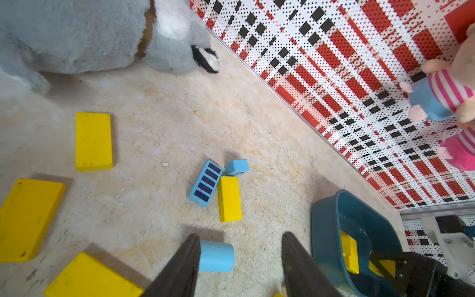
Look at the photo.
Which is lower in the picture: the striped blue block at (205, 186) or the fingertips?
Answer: The fingertips
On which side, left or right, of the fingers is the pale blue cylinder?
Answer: Left
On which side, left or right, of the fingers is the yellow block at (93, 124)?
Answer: Left
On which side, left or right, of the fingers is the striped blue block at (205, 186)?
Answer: Left
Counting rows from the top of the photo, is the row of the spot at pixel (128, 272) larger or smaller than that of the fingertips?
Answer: Larger
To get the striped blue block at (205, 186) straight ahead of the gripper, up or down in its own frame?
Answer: Down
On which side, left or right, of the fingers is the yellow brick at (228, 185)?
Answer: Left
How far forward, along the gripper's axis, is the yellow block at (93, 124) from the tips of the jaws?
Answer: About 11.7 centimeters
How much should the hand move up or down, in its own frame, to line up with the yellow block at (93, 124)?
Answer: 2.4 centimeters up
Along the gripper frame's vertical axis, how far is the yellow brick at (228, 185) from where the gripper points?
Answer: 7.5 centimeters down
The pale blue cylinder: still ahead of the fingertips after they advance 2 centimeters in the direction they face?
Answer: Yes
